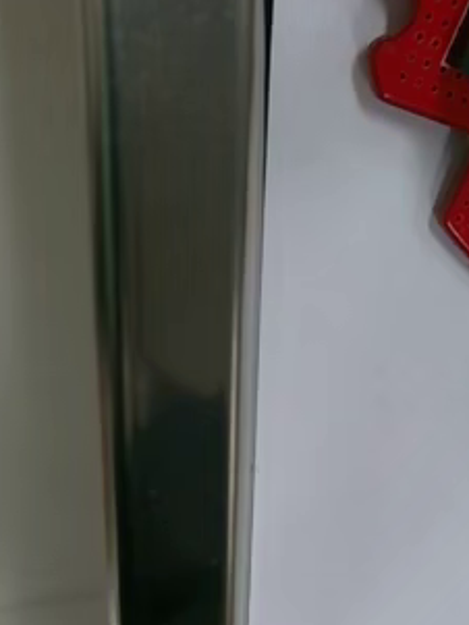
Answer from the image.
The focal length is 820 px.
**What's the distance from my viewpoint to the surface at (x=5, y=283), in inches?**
It's 4.0 inches away.

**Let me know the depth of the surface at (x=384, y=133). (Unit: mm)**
Roughly 109 millimeters from the viewpoint.

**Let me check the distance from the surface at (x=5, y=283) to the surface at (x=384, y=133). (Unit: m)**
They're about 0.051 meters apart.

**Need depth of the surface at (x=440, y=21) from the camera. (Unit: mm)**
Close to 105 millimeters.

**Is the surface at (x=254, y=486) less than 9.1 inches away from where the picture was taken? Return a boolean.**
true

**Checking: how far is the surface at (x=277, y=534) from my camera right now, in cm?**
Estimated at 12.4 centimeters.

